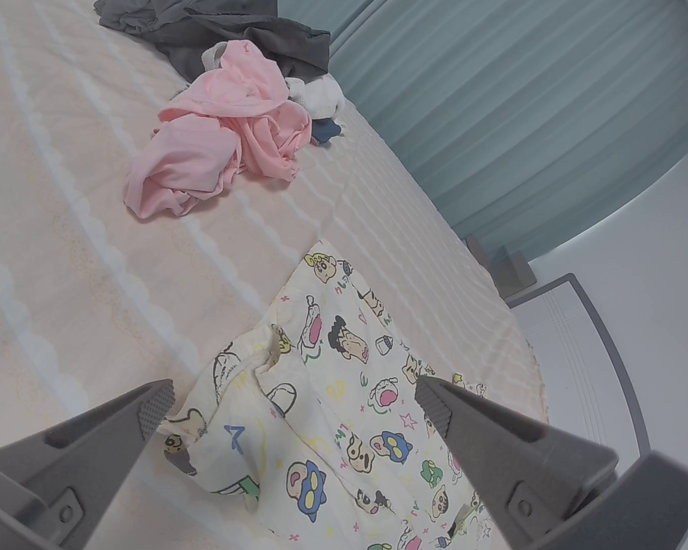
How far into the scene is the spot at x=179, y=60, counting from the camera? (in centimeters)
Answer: 26.6cm
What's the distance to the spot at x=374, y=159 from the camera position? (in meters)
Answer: 0.796m
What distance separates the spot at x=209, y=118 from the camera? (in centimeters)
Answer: 19.3cm
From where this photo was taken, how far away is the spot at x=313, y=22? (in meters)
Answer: 1.003m
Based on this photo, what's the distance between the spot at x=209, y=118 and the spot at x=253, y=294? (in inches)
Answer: 6.8in
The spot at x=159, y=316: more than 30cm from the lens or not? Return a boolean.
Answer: false
